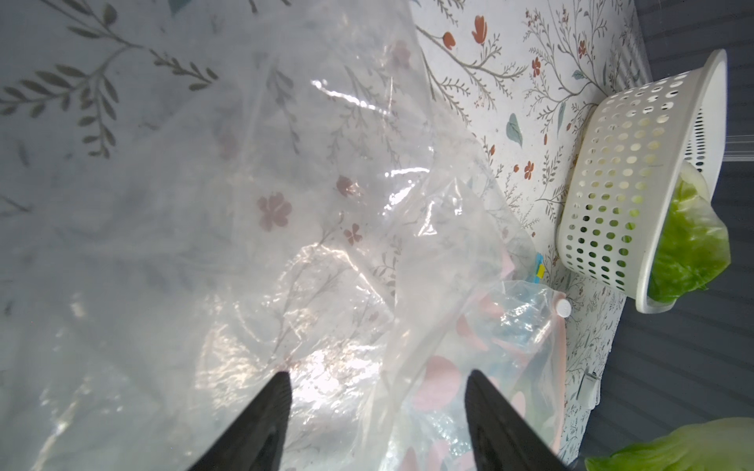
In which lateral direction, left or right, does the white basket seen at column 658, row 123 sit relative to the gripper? right
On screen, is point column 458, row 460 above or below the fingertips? below
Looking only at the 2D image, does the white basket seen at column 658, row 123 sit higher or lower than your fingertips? higher
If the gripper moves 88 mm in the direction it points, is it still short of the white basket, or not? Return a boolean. true
